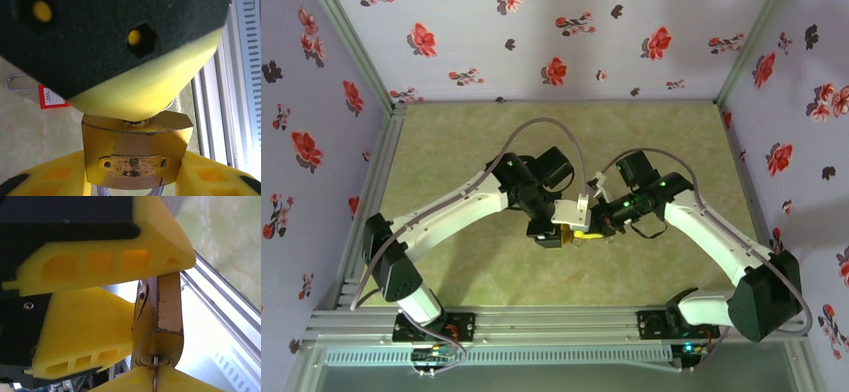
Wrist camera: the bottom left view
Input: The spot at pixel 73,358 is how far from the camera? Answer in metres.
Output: about 0.113 metres
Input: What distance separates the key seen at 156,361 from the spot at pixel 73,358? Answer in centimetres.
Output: about 4.2 centimetres
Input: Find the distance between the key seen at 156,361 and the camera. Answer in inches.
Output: about 3.5 inches
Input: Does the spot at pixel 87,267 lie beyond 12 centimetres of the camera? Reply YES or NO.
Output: NO
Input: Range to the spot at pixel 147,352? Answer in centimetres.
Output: about 8.8 centimetres
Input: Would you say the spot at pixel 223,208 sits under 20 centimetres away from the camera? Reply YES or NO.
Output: NO
